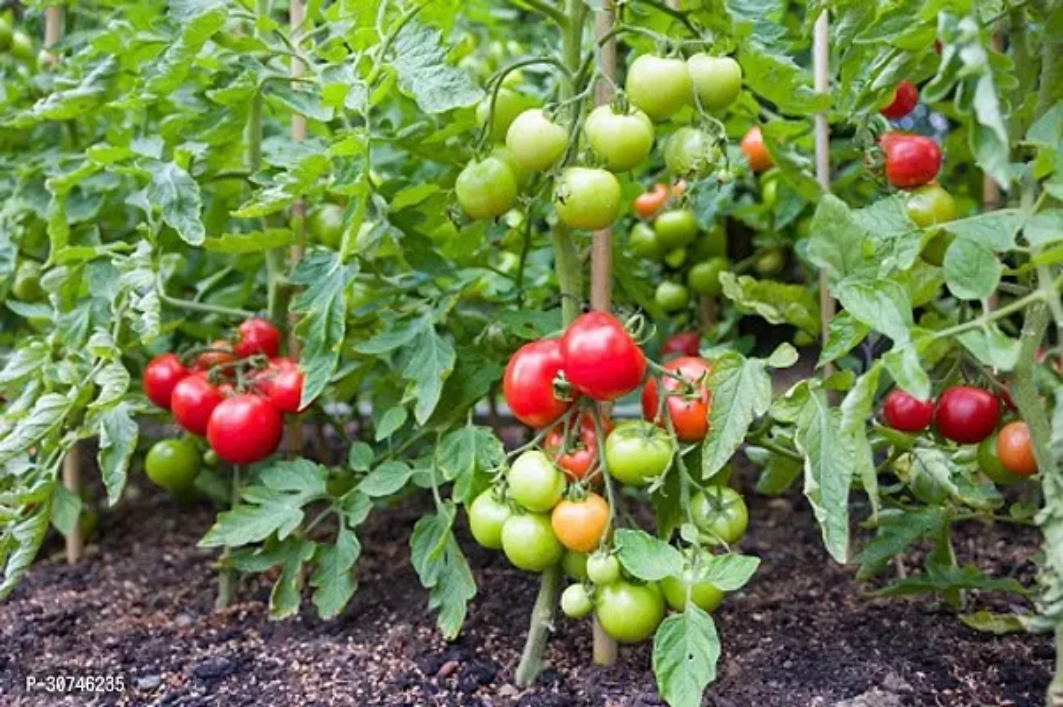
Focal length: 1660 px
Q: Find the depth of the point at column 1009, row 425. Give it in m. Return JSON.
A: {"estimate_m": 1.32}
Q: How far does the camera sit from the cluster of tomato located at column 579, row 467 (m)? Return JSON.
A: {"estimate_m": 1.30}
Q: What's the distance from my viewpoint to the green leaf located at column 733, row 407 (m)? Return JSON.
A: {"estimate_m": 1.23}
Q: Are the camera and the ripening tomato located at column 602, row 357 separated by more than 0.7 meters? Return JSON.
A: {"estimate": true}
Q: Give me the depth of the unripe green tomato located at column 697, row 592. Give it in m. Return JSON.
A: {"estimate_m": 1.27}
